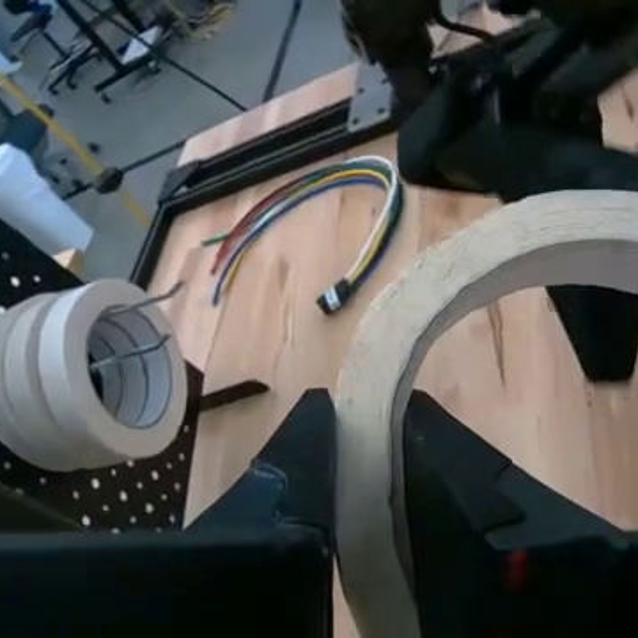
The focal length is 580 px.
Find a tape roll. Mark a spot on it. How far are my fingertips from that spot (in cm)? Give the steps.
Where the fingertips would meet: at (371, 425), depth ≈ 11.0 cm
Tape roll: at (119, 426), depth ≈ 33.9 cm
Ahead = object depth - fingertip depth = 33.9 - 11.0 = 22.9 cm
Right of the fingertips ≈ -12.8 cm
Down from the fingertips ≈ 4.1 cm
Total distance = √(ahead² + right² + down²) = √(22.9² + (-12.8)² + 4.1²) = 26.6 cm
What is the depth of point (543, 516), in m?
0.06
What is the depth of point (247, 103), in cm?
295.8
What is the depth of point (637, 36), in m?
0.14
